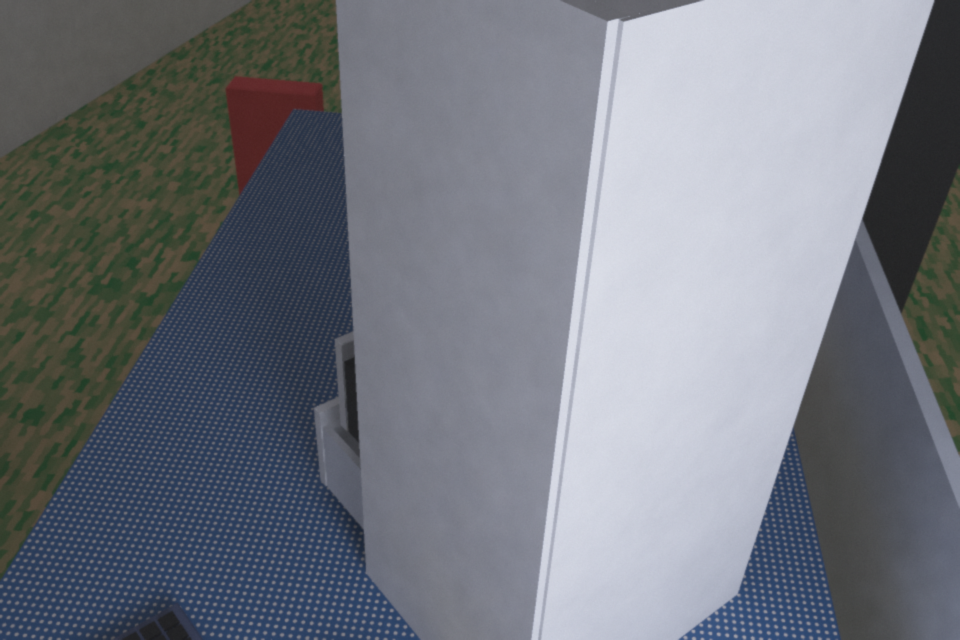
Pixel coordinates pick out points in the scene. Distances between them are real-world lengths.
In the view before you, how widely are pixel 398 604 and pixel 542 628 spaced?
265 millimetres

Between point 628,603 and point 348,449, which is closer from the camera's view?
point 628,603

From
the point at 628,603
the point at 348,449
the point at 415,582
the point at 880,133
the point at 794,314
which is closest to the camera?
the point at 880,133

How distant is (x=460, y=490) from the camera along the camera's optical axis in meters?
0.755

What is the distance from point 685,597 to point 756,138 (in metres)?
0.508

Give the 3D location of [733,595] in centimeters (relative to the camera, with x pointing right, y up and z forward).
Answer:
(26.8, -29.2, 100.3)

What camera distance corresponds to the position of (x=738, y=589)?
1.003m

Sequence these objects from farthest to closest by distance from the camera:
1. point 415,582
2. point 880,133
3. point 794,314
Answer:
point 415,582, point 794,314, point 880,133

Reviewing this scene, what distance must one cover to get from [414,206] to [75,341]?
2170mm

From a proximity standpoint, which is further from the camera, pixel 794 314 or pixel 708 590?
pixel 708 590

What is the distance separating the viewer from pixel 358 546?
104.0cm

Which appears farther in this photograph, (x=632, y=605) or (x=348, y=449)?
(x=348, y=449)

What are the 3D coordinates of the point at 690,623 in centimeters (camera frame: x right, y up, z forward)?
(21.4, -30.8, 96.1)

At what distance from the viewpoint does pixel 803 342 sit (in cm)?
77.7

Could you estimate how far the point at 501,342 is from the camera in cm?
62.5

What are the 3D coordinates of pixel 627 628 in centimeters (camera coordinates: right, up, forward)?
(13.3, -27.9, 85.7)

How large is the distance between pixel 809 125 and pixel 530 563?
364 millimetres

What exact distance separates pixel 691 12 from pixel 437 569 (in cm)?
55.2

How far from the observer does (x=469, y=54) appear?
0.542 metres

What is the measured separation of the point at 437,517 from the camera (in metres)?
0.810

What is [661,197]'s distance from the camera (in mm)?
542

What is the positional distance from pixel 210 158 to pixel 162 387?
232.5 centimetres

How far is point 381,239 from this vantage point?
71.0cm
